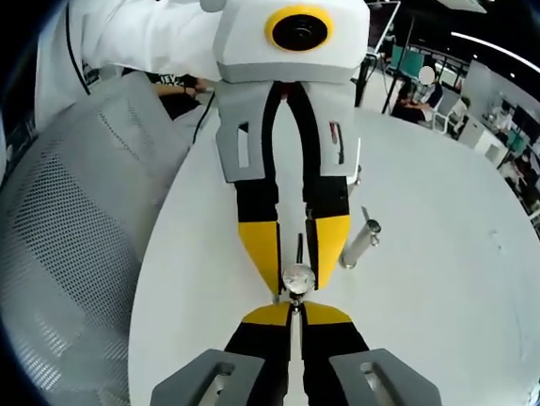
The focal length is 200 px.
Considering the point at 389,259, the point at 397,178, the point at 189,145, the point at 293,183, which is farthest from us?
the point at 189,145

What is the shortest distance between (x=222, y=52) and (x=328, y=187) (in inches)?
3.55

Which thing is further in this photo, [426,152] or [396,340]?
[426,152]

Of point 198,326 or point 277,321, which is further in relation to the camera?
point 198,326

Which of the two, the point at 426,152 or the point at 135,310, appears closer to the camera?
the point at 135,310

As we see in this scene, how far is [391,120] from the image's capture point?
0.48 meters

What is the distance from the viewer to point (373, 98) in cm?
163.9

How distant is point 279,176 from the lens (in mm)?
265

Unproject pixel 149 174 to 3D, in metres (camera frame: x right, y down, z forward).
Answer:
(-0.169, -0.041, 0.241)

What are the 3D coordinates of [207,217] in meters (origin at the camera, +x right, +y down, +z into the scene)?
(-0.070, 0.015, 0.215)

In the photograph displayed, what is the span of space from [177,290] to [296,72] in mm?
191

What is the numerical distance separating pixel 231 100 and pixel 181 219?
0.509ft

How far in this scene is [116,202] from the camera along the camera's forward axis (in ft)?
0.62

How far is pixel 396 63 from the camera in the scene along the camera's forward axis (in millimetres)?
1194

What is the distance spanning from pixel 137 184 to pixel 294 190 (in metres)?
0.21

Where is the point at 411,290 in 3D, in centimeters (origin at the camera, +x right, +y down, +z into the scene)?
(14.8, 9.1, 15.7)

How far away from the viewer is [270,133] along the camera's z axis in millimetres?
114

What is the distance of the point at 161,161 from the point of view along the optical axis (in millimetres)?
262

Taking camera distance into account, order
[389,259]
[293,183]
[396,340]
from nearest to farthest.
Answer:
[396,340] → [389,259] → [293,183]

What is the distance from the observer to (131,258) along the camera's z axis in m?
0.20

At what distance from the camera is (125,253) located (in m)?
0.19

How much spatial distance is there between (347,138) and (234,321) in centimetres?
15.8

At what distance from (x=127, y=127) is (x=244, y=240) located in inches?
9.37
